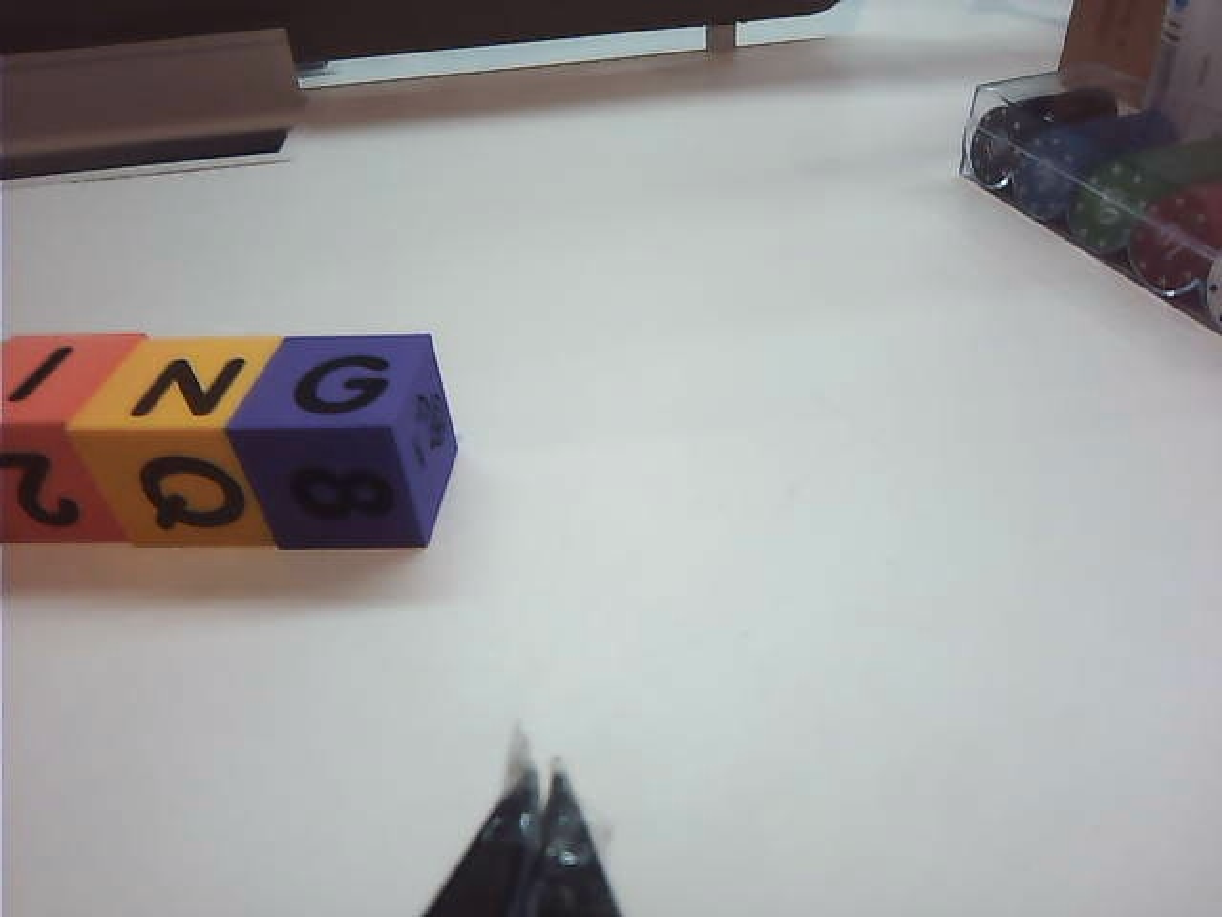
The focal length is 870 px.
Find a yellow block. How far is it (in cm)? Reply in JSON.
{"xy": [149, 438], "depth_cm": 28.3}
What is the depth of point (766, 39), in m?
0.723
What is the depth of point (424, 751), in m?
0.240
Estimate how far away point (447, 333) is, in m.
0.408
